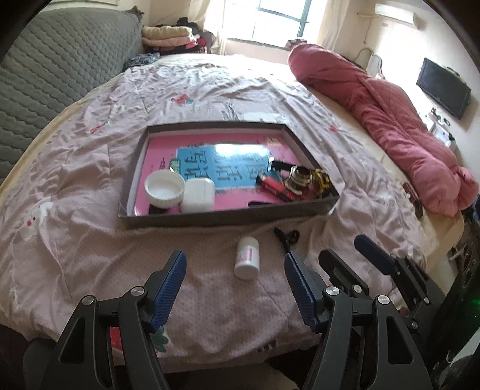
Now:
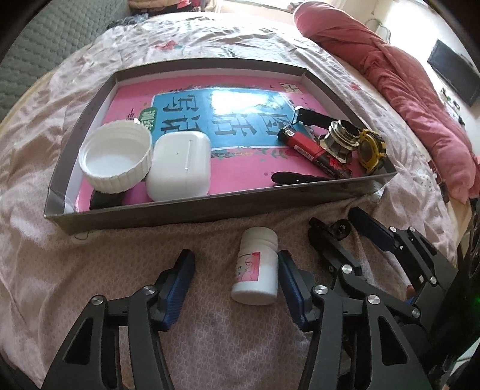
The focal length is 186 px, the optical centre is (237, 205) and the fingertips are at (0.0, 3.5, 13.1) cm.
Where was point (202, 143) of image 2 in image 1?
[210, 186]
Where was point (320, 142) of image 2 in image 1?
[285, 181]
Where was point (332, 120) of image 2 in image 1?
[292, 167]
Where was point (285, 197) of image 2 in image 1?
[257, 213]
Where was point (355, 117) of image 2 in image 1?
[314, 161]
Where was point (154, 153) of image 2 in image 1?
[185, 189]
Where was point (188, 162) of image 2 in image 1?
[203, 196]
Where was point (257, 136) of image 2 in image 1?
[243, 180]
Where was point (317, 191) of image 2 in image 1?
[279, 211]
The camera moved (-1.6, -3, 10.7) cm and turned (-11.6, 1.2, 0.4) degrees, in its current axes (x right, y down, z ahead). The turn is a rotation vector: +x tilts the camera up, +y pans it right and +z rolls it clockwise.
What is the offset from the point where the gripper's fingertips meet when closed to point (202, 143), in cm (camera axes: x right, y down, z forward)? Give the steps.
In image 1: (210, 186)
Lens distortion: small
Corrected for the turn = (210, 186) rotated by (11.6, -1.2, -0.4) degrees = (204, 147)
Disparity in y = 147 - 143 = 4 px, too small to triangulate
Depth ≈ 12.5 cm
Right of the camera ≈ -2.5 cm
Down from the camera ≈ -4.4 cm
Offset = (right, down, depth) - fingertips = (-2.5, -4.4, 12.5) - (0.0, 3.5, 13.1) = (-2.5, -7.9, -0.6) cm
Between the fingers? no
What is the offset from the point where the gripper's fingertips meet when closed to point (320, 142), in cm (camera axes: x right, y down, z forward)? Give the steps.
In image 1: (285, 181)
Lens distortion: too large to triangulate
Depth ≈ 17.0 cm
Right of the camera ≈ 8.7 cm
Down from the camera ≈ -6.6 cm
Offset = (right, down, depth) - fingertips = (8.7, -6.6, 17.0) - (0.0, 3.5, 13.1) = (8.7, -10.1, 3.9) cm
Between the fingers? no
